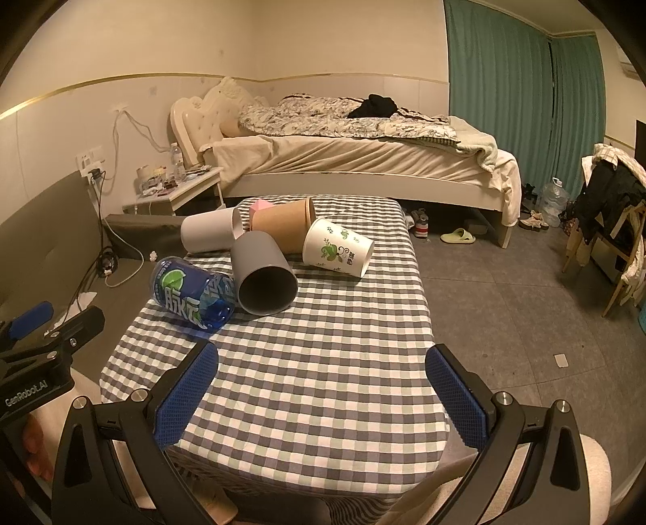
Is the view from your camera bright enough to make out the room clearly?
Yes, the room is well lit and easy to make out.
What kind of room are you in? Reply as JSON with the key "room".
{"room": "bedroom"}
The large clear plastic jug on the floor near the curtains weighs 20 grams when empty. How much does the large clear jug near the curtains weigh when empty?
20 grams
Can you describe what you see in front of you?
Several cups and a blue plastic container lie on a table with a checked cloth, with two gripper tools in the foreground and a bed, green curtains and a chair piled with clothes behind.
Give the depth of the cut blue bottle located at x=192, y=295 relative to the camera. I need it in cm.
23.9 cm
Find how much deeper the surface at x=502, y=260 is than the checkered table located at x=323, y=384 in this image. I need it in cm.
101.9 cm
